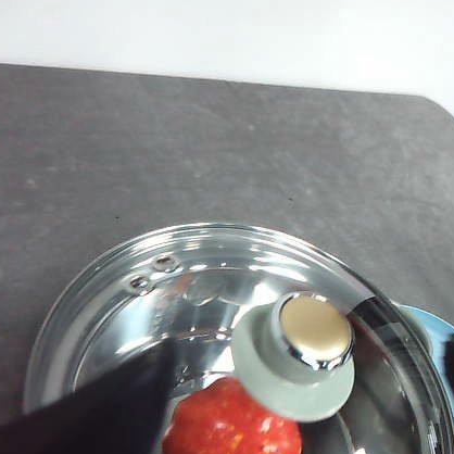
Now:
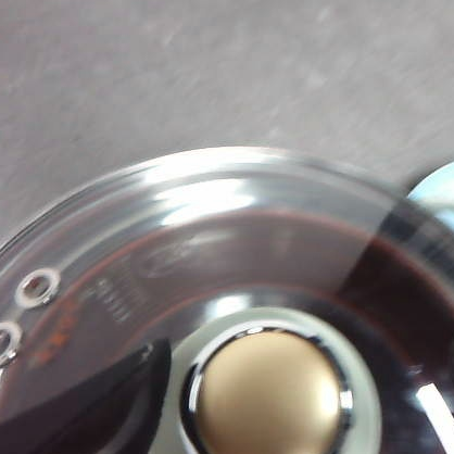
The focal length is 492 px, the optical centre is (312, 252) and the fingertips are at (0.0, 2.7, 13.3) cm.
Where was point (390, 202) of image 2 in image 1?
[370, 293]
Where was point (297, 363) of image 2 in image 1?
[330, 314]
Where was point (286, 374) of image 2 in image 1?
[325, 317]
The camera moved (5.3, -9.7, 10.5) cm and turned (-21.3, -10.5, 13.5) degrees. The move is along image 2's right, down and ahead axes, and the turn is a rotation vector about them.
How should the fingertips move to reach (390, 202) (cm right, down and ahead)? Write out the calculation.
Match in image 1: (370, 293)
Lens distortion: small
With the camera's turn undone = (370, 293) rotated by (21.3, 10.5, -13.5) degrees = (456, 77)
Parallax in y = 77 - 202 = -125 px
Pixels from centre = 77 - 252 = -175 px
Depth = (focal length · move down - pixels from centre · move ahead) / parallax = (492 · (-9.7) - (-175) · 10.5) / (-125) = (-4772.4 - (-1837.5)) / (-125) = -2934.9 / (-125) = 23.5 cm
Right of the camera = (x - centre x) · depth / focal length = (390 - 312) · 23.5 / 492 = 3.7 cm
Down from the camera = (y - centre y) · depth / focal length = (202 - 252) · 23.5 / 492 = -2.4 cm
Offset = (right, down, depth) - fingertips = (3.7, -2.4, 23.5) - (0.0, 2.7, 13.3) = (3.7, -5.1, 10.2) cm
Between the fingers? no
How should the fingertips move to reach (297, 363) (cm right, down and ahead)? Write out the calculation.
Match in image 1: (330, 314)
Lens distortion: small
With the camera's turn undone = (330, 314) rotated by (21.3, 10.5, -13.5) degrees = (416, 111)
Parallax in y = 111 - 363 = -252 px
Pixels from centre = 111 - 252 = -141 px
Depth = (focal length · move down - pixels from centre · move ahead) / parallax = (492 · (-9.7) - (-141) · 10.5) / (-252) = (-4772.4 - (-1480.5)) / (-252) = -3291.9 / (-252) = 13.1 cm
Right of the camera = (x - centre x) · depth / focal length = (297 - 312) · 13.1 / 492 = -0.4 cm
Down from the camera = (y - centre y) · depth / focal length = (363 - 252) · 13.1 / 492 = 3.0 cm
Offset = (right, down, depth) - fingertips = (-0.4, 3.0, 13.1) - (0.0, 2.7, 13.3) = (-0.4, 0.3, -0.2) cm
Between the fingers? yes
